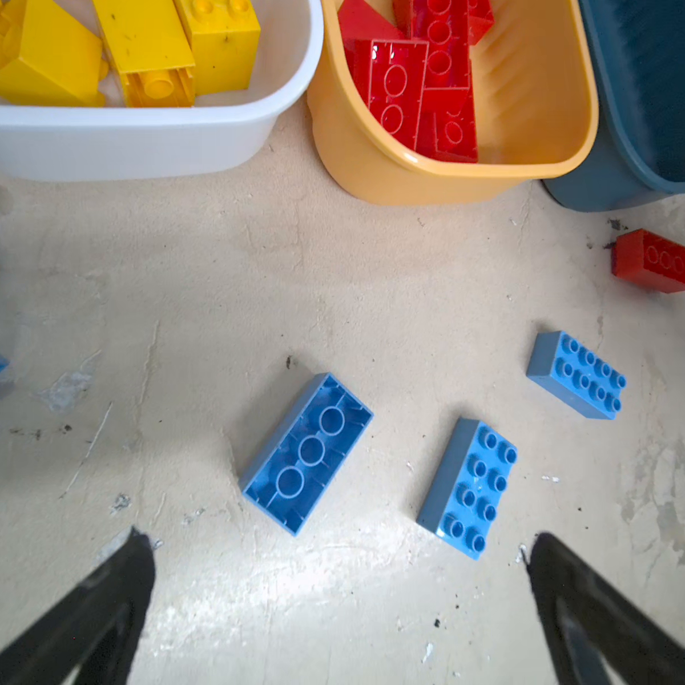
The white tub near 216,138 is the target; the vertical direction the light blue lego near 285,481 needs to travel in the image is up.
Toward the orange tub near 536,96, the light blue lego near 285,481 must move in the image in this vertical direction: up.
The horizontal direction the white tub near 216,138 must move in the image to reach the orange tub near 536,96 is right.
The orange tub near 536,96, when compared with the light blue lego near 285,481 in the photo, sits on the right.
